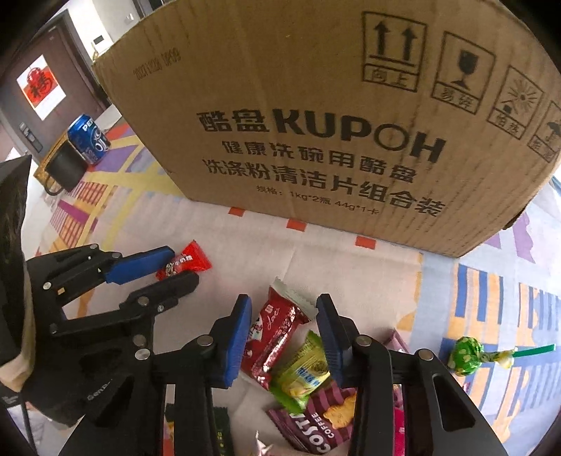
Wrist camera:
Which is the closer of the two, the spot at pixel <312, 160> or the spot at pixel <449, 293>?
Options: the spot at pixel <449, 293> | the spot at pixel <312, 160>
the spot at pixel <312, 160>
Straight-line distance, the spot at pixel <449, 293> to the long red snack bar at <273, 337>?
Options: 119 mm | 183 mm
119 mm
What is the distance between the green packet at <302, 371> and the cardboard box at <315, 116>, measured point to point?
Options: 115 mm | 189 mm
115 mm
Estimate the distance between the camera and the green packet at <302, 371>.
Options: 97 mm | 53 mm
97 mm
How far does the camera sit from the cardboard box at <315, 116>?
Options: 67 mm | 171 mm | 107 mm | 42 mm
67 mm
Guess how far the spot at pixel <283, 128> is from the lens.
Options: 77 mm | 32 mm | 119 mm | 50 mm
77 mm
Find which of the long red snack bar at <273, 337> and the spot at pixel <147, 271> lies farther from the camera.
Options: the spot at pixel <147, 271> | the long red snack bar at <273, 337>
the spot at pixel <147, 271>
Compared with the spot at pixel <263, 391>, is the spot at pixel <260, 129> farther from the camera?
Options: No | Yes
No
